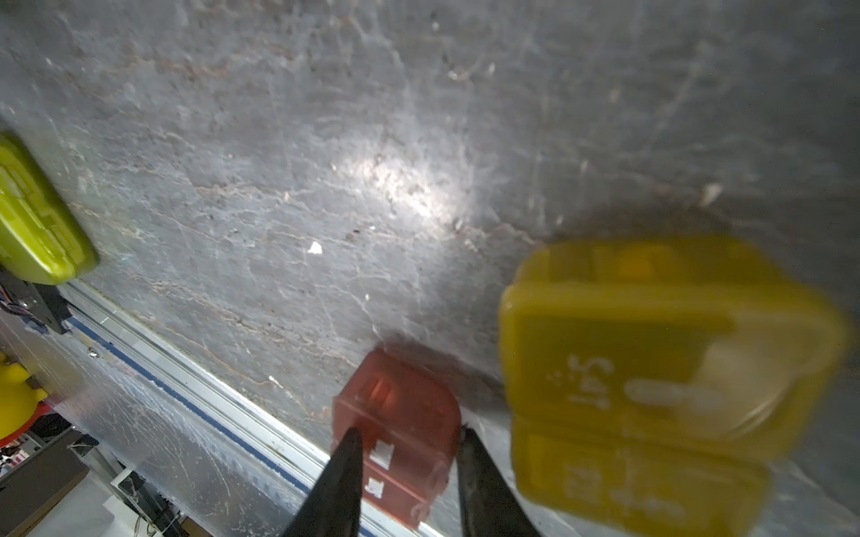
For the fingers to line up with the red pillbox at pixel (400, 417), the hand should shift 0.005 meters left.
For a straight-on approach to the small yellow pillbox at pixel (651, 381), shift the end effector 0.036 meters right and 0.052 meters up.
